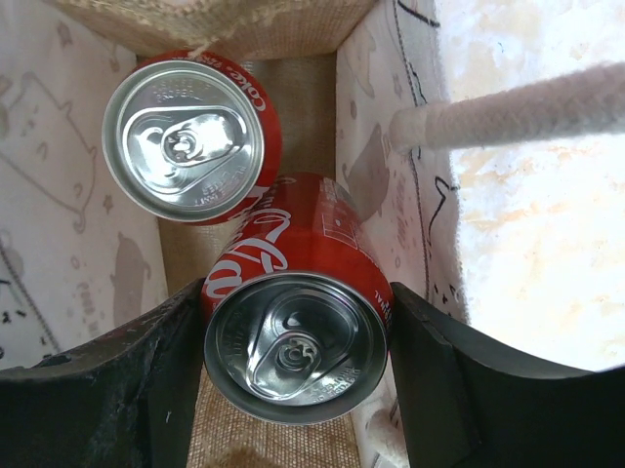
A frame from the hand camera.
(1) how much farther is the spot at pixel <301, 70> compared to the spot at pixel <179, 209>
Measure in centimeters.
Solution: 10.0
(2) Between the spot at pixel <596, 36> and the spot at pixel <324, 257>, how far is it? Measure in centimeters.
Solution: 26.4
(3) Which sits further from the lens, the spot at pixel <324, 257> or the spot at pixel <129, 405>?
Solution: spot at pixel <324, 257>
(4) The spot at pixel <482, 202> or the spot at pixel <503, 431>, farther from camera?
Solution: spot at pixel <482, 202>
